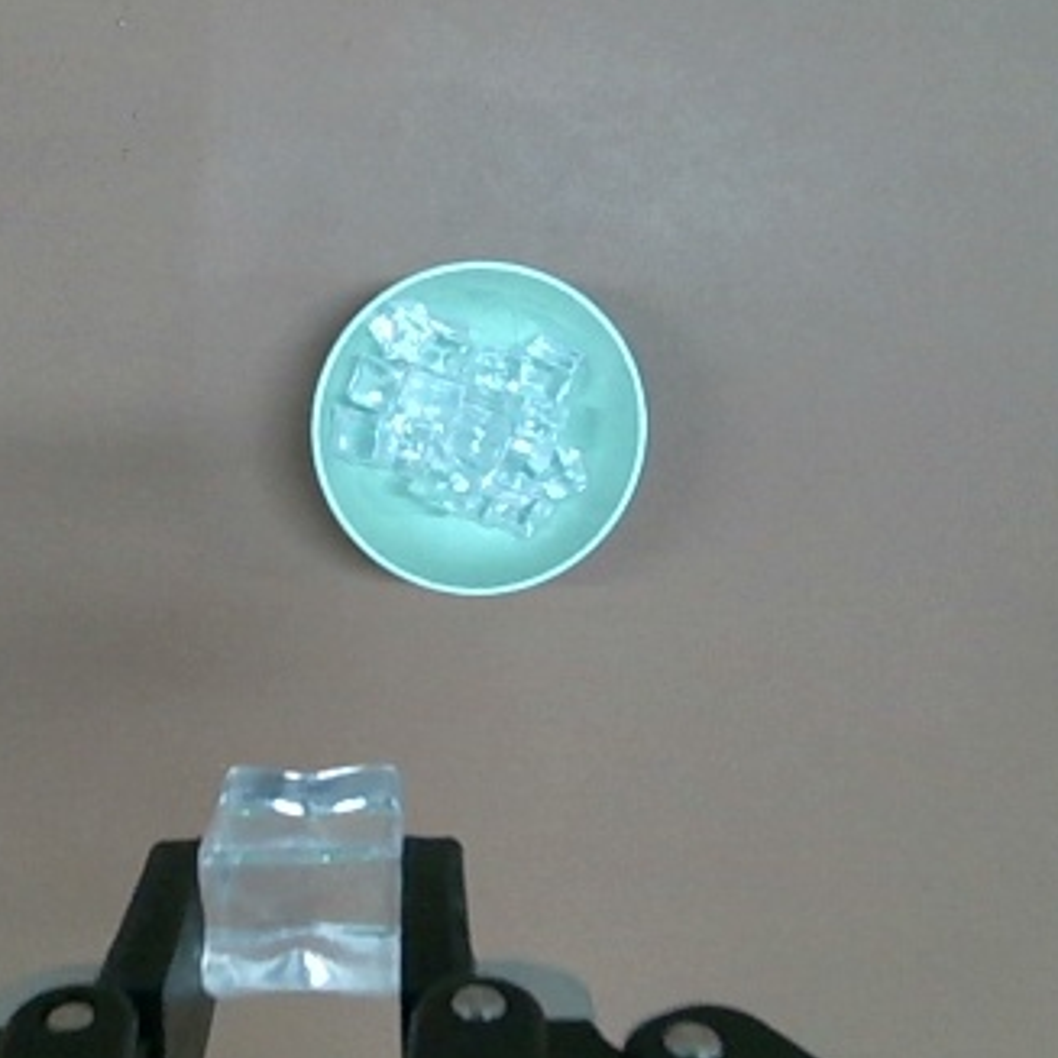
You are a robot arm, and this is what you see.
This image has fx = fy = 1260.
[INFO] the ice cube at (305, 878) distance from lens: 144 millimetres
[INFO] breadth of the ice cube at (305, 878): 23 millimetres
